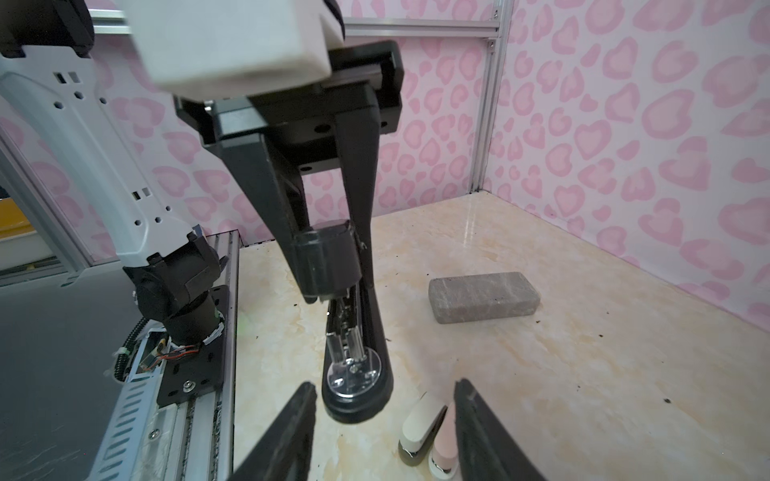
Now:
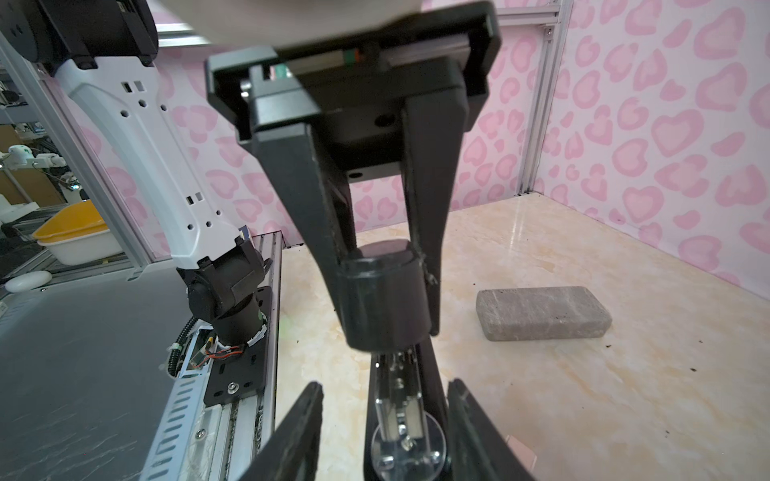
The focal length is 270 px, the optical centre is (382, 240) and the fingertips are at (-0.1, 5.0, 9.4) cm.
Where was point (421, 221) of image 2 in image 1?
[354, 206]
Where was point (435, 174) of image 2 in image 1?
[363, 169]
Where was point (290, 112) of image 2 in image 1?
[247, 125]
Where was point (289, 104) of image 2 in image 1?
[245, 118]
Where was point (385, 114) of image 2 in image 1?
[322, 124]
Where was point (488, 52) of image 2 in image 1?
[395, 78]
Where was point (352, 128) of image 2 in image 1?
[298, 134]
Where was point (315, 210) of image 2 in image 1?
[271, 199]
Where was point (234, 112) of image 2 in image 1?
[196, 120]
